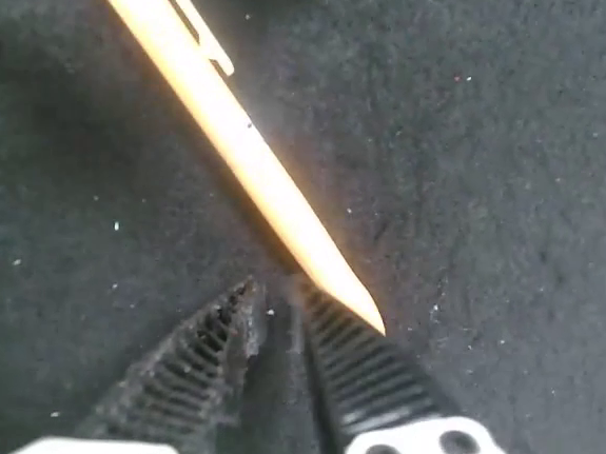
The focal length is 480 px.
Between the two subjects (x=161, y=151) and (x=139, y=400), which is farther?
(x=161, y=151)

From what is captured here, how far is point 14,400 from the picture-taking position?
12.5 centimetres

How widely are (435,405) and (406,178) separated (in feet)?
0.236

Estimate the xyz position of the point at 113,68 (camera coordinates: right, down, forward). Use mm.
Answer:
(-45, -38, 116)

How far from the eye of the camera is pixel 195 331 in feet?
0.351

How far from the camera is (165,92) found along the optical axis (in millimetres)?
120

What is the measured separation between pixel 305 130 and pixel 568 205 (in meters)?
0.093

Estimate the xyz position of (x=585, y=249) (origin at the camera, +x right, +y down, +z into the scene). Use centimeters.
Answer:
(9.6, 0.8, 16.3)

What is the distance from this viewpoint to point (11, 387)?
124 mm

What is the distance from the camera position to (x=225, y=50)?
0.122m

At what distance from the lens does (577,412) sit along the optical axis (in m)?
0.177

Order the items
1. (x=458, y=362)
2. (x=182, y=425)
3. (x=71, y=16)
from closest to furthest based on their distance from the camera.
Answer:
(x=182, y=425)
(x=71, y=16)
(x=458, y=362)

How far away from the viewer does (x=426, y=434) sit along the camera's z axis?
0.260ft

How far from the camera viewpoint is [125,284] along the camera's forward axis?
4.95 inches

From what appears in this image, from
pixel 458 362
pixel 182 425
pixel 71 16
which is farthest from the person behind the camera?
pixel 458 362

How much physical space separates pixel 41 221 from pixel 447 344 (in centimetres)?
12.4

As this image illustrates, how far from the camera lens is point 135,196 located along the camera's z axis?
0.401ft

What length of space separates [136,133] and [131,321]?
5.0 centimetres

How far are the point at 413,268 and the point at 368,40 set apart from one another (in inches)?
2.66

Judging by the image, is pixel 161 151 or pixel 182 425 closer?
pixel 182 425

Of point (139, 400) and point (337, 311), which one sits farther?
point (337, 311)

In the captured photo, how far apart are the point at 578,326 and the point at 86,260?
0.161 metres

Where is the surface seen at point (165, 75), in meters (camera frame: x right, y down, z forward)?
(-0.032, -0.036, 0.114)
